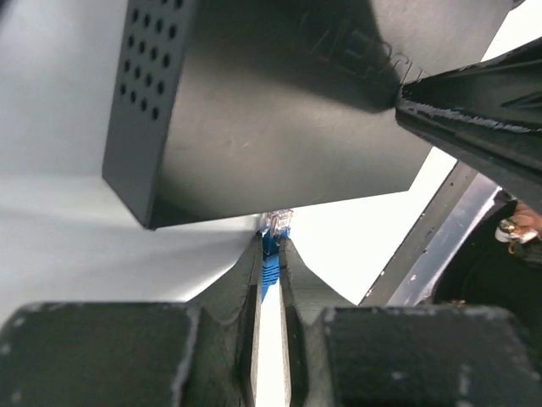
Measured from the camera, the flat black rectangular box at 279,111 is 8.1 cm away.
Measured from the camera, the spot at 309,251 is 20.0 cm away.
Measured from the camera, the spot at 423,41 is 11.1 cm away.
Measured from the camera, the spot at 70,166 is 7.9 cm away.
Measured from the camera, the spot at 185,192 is 7.3 cm away.
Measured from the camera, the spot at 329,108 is 9.4 cm away.
